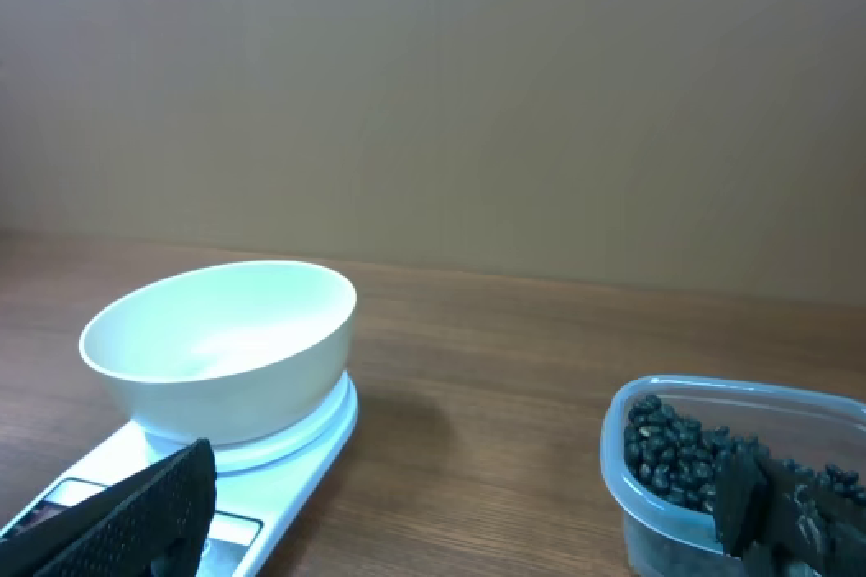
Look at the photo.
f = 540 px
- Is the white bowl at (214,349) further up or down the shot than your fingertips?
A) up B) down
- A
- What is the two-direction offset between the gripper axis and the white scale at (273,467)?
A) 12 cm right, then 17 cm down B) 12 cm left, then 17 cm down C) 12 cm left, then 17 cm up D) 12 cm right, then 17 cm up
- B
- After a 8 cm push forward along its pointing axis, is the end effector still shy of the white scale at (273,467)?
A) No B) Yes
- B
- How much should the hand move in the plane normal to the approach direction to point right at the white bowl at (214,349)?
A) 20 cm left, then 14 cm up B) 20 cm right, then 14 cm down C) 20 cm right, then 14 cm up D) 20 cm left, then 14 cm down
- D
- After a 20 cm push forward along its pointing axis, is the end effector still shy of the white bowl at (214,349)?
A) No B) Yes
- B
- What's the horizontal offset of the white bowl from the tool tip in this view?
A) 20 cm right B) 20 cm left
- B
